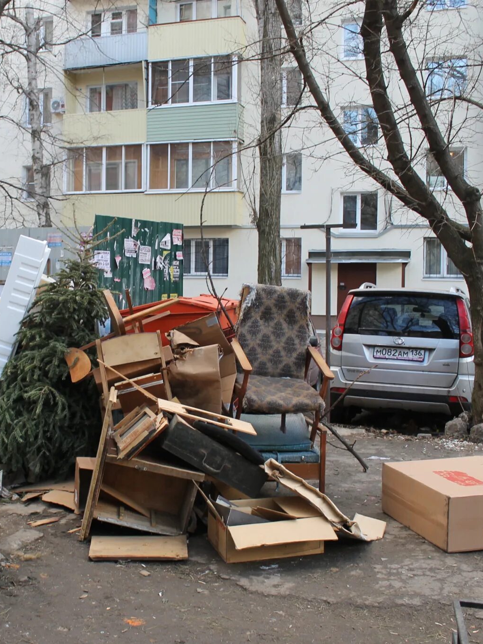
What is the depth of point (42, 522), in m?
4.87
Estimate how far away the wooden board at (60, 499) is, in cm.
520.3
